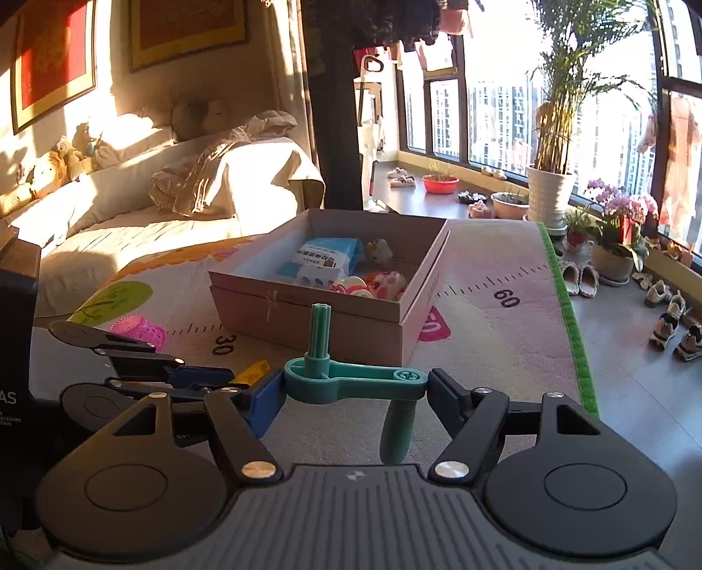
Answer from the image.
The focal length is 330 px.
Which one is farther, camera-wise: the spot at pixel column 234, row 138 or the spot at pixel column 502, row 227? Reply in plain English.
Comparing the spot at pixel column 234, row 138 with the spot at pixel column 502, row 227, the object at greater depth is the spot at pixel column 234, row 138.

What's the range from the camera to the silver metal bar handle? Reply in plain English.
I can't tell, because I don't see any silver metal bar handle.

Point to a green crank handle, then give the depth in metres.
column 351, row 384, 0.117 metres

